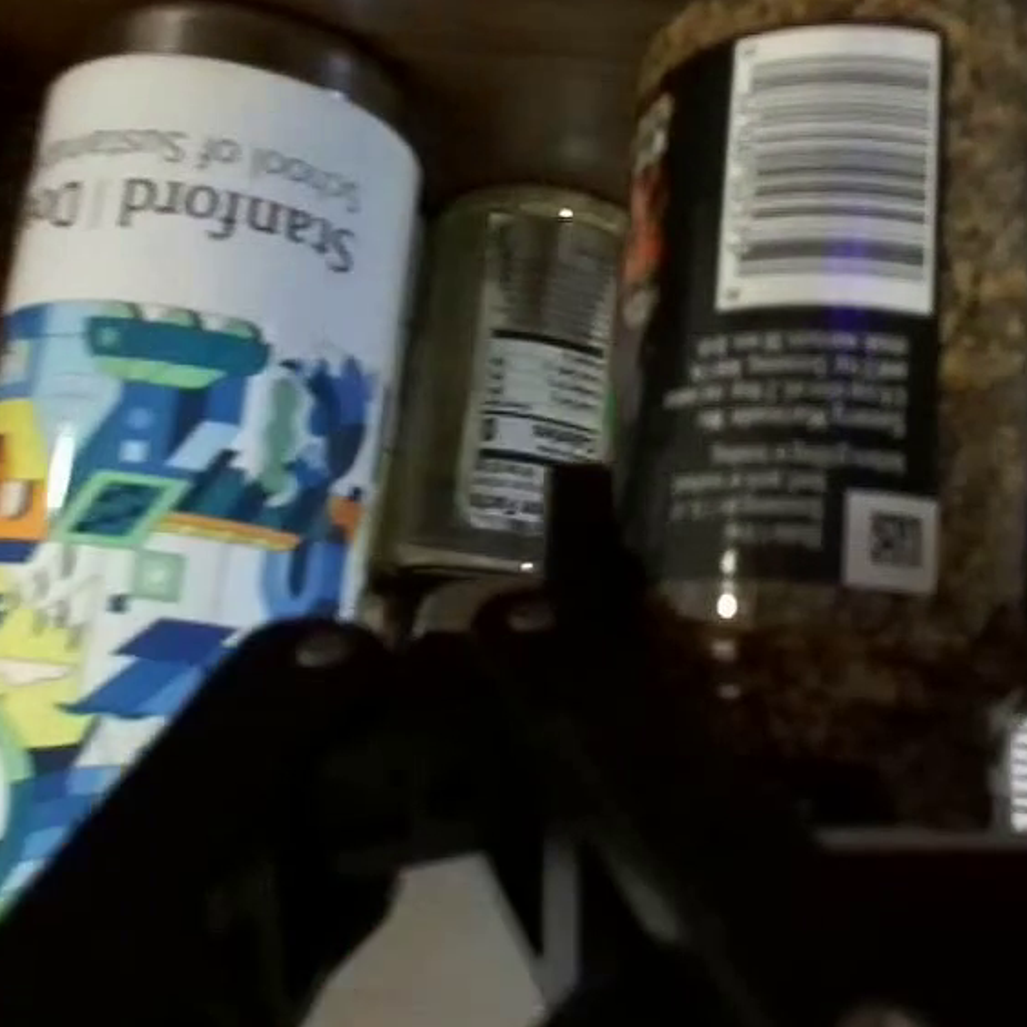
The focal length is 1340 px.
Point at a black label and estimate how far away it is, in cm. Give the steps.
Position in the image: (788, 170)
Edges: (624, 301), (934, 311)
Apparent size = sqrt((934 - 624)^2 + (311 - 301)^2) = 310 px
True size: about 3.5 cm
Depth = focal length * true size / apparent size = 1340 * 3.5 / 310 = 15.1 cm
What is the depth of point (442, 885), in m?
0.52
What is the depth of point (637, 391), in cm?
15.0
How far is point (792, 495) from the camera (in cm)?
13.5
